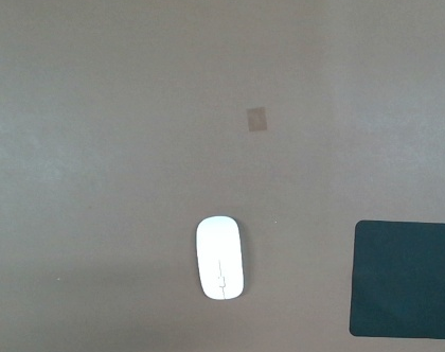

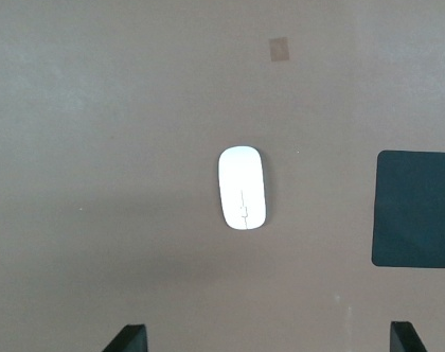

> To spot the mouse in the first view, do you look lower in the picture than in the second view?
yes
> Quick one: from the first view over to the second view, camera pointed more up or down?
down
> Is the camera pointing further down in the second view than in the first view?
yes
